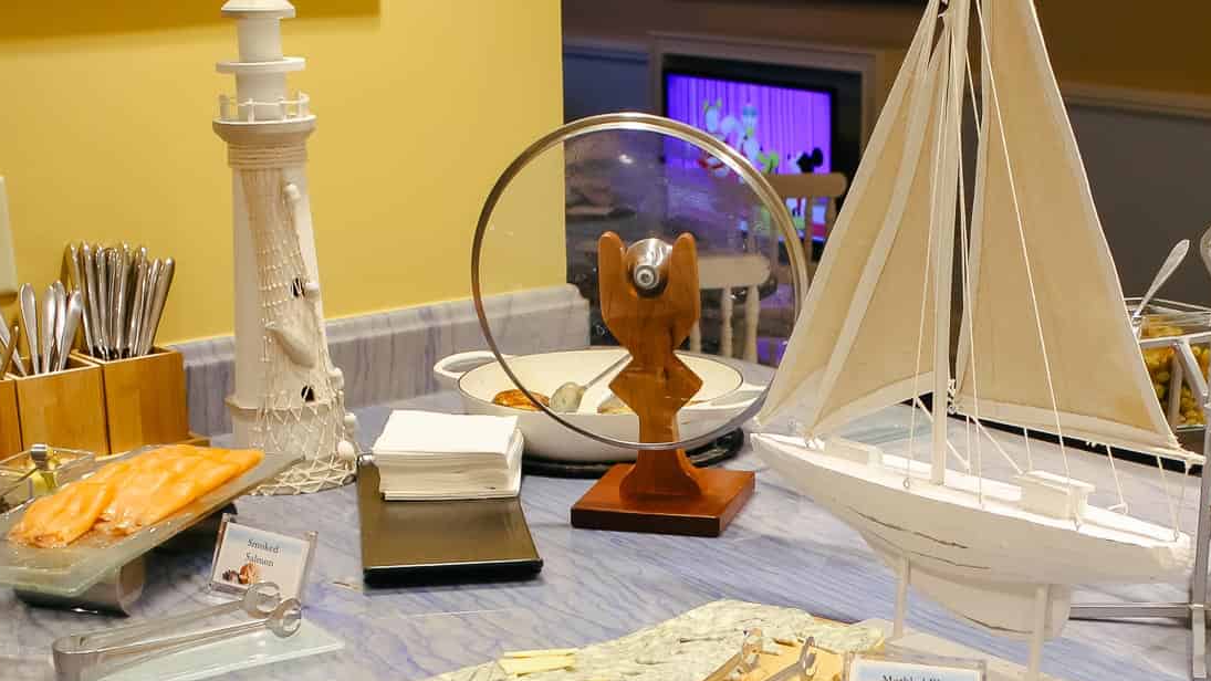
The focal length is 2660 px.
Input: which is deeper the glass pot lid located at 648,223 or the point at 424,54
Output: point at 424,54
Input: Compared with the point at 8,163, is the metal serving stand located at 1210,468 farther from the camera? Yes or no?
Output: no
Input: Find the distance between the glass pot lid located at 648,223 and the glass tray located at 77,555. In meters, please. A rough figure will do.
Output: 0.61
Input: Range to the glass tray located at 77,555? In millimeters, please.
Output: 2236
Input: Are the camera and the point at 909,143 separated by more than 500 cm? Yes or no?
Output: no
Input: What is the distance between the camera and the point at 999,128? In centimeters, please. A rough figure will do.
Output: 203
